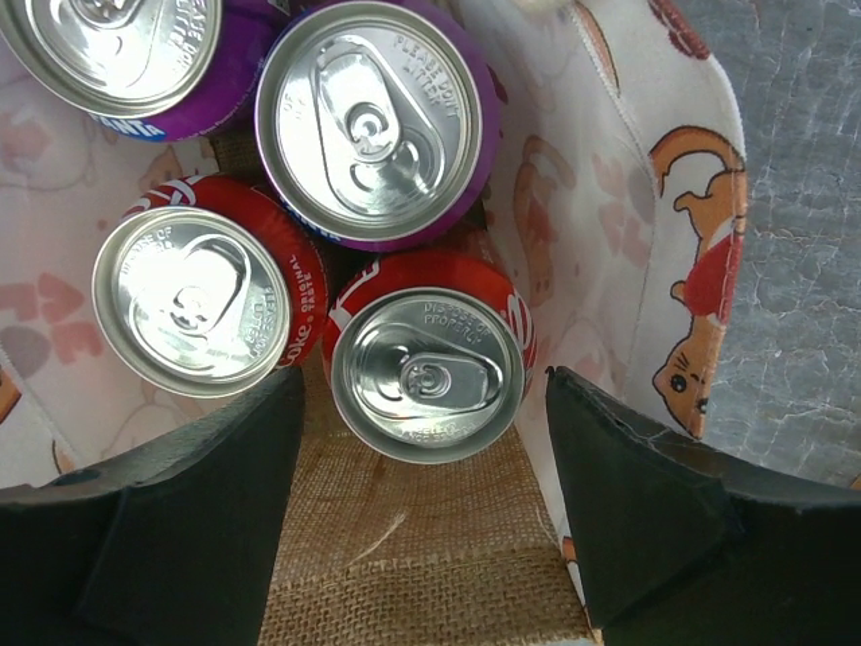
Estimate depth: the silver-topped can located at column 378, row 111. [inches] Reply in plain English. About 4.9 inches.
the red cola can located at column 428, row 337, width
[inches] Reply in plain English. That'd be about 2.4 inches.
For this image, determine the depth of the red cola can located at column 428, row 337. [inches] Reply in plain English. Estimated at 5.6 inches.
